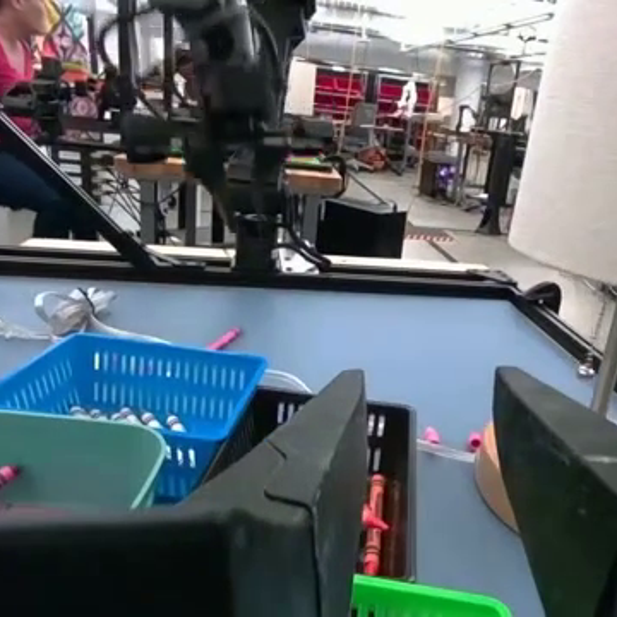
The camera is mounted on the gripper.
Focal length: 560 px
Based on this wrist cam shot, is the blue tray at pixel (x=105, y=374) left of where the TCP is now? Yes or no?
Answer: yes
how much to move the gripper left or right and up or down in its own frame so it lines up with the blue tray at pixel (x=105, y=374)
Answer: left 21.9cm, then down 14.4cm
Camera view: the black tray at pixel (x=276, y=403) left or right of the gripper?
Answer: left
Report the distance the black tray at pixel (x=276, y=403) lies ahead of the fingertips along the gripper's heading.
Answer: about 24.2cm
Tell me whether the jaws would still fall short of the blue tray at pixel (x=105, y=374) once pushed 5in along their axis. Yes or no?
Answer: yes
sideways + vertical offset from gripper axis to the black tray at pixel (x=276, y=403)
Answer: left 7.8cm, then down 14.1cm
